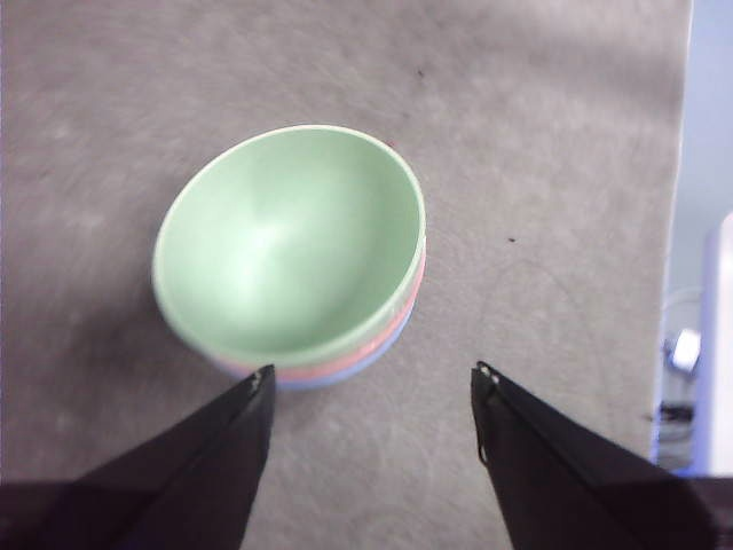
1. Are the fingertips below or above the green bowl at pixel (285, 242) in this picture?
Below
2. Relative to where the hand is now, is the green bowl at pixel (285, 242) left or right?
Left
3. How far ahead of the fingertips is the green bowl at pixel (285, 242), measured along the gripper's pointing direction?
9.0 inches
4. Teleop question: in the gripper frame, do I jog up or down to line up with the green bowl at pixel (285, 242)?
Down
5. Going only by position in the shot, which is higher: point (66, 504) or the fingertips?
The fingertips
